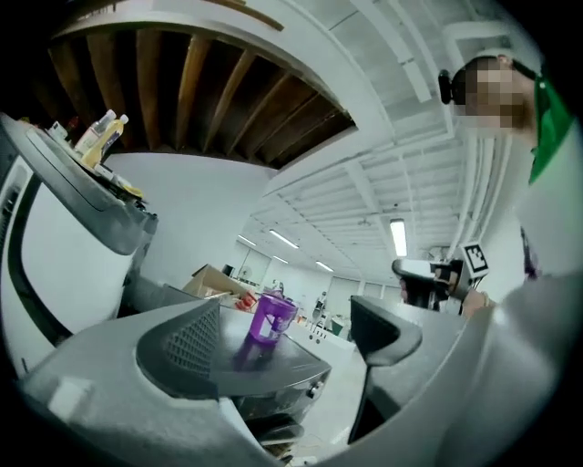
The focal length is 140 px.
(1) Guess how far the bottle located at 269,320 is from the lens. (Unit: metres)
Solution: 0.458
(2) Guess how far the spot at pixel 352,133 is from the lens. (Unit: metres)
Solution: 1.023
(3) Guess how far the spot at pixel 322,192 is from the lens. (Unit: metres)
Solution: 2.334
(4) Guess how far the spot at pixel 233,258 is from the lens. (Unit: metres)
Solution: 7.181
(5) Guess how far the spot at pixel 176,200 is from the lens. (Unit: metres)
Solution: 1.178
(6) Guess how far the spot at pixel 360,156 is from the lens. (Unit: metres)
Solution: 1.191
